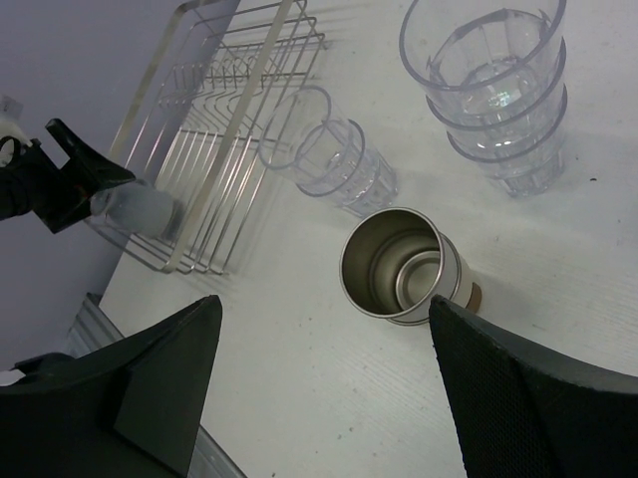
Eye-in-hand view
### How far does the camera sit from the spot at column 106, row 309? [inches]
I'd say 29 inches.

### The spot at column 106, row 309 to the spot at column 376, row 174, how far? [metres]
About 0.61 metres, straight-line.

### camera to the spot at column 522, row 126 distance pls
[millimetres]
237 millimetres from the camera.

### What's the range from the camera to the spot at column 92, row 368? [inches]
3 inches or so.

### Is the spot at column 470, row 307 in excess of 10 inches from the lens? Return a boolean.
True

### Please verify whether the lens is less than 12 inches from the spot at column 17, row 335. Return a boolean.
False

